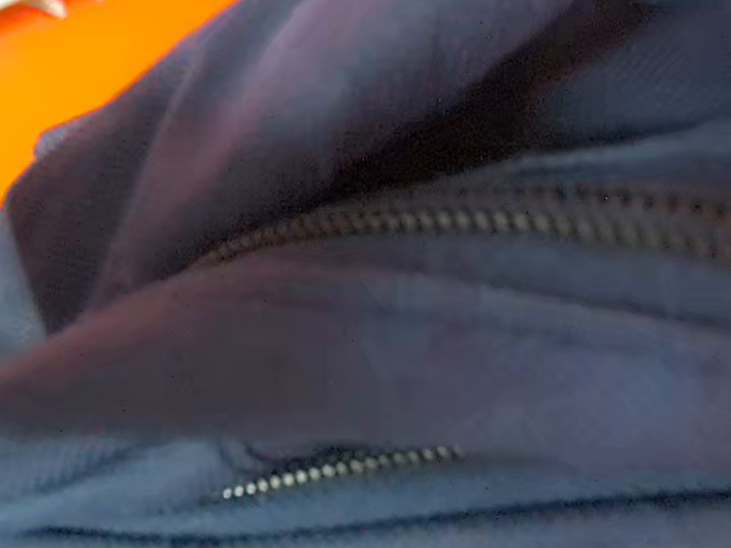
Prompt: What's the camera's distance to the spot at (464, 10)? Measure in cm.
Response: 6.0

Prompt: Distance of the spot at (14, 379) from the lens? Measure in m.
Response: 0.071

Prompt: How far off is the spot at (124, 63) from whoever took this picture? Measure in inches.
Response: 19.9

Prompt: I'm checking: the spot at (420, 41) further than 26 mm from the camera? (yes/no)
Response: Yes

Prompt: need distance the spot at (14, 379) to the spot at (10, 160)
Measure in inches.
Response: 20.3

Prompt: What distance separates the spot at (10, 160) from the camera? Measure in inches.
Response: 20.5

